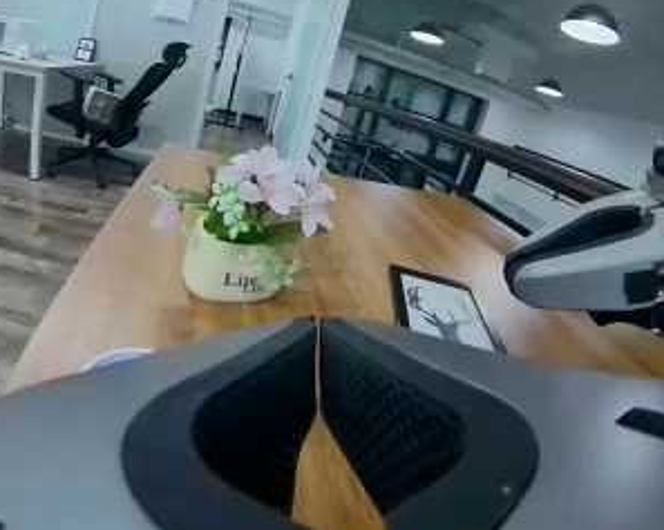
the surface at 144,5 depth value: 2015 mm
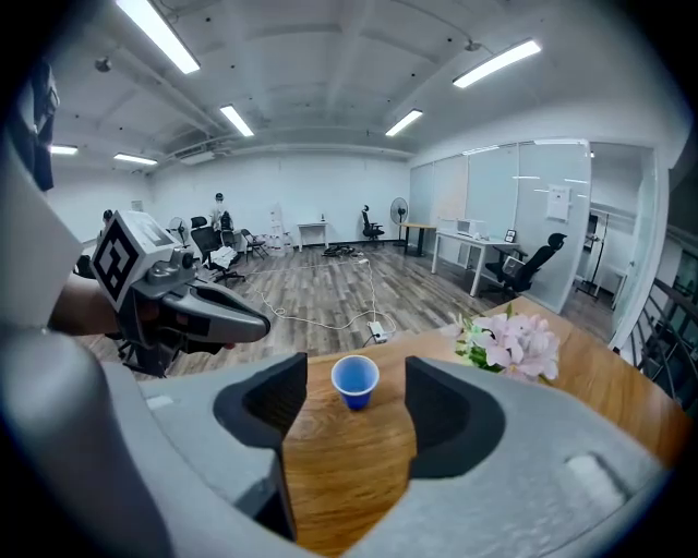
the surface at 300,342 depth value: 1379 mm
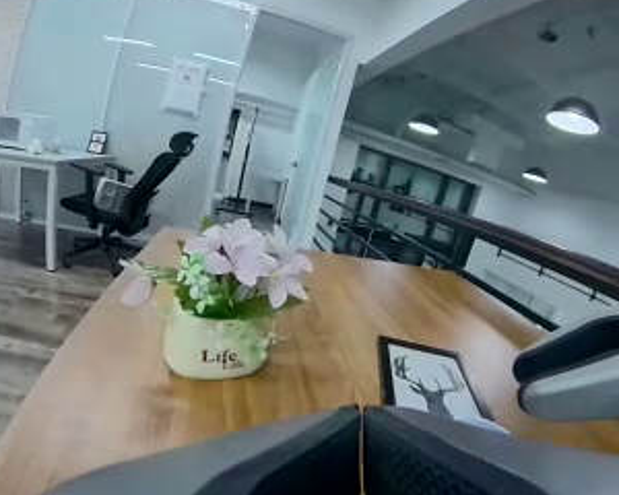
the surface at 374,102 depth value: 4996 mm
